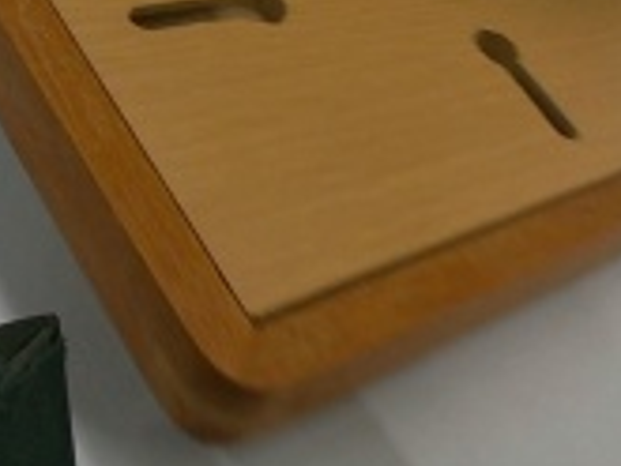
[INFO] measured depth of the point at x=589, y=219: 5.8 in
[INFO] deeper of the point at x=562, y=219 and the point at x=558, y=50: the point at x=558, y=50
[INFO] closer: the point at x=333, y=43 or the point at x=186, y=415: the point at x=186, y=415
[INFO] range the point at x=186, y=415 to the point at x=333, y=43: 2.8 in
